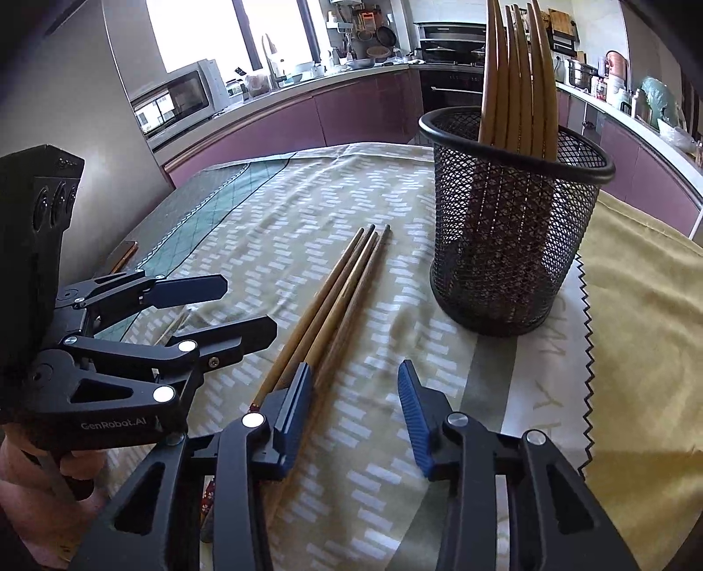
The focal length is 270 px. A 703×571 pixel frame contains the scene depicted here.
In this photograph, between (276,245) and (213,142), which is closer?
(276,245)

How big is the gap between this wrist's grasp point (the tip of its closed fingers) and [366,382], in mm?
6

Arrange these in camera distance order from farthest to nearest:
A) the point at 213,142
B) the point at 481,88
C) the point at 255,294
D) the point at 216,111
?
1. the point at 481,88
2. the point at 216,111
3. the point at 213,142
4. the point at 255,294

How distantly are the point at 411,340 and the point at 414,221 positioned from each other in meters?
0.11

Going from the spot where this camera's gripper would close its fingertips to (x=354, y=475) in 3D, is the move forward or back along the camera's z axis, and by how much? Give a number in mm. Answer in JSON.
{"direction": "back", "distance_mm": 27}

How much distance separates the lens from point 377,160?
0.919 feet

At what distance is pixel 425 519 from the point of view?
0.08 metres

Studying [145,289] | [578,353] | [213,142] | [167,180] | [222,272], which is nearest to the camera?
[578,353]

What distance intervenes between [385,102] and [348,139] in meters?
0.63

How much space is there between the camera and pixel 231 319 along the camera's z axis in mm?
174

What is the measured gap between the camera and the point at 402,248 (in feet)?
0.60

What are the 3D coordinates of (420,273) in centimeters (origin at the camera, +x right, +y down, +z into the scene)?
(4.3, -1.9, 16.7)

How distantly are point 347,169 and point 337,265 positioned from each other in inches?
6.41

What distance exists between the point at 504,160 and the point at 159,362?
134 millimetres

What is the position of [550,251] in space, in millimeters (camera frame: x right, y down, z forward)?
(79, -21, 85)

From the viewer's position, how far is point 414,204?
0.708 feet

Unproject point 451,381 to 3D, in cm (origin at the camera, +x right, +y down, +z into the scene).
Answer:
(4.7, 3.7, 12.0)

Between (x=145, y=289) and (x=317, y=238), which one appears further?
(x=317, y=238)

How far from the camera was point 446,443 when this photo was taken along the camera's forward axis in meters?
0.07

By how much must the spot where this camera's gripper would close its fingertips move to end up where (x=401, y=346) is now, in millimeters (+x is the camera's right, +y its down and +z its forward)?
(24, -14, 8)

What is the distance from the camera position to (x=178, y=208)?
0.34m

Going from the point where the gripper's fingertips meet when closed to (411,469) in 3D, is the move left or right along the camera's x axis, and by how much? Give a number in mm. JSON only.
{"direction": "right", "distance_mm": 24}

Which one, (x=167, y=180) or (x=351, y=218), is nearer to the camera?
(x=351, y=218)

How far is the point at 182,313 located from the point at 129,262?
8.26 inches

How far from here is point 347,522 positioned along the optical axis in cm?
8.8

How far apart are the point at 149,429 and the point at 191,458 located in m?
0.02

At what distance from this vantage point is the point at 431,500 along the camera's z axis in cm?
8.8
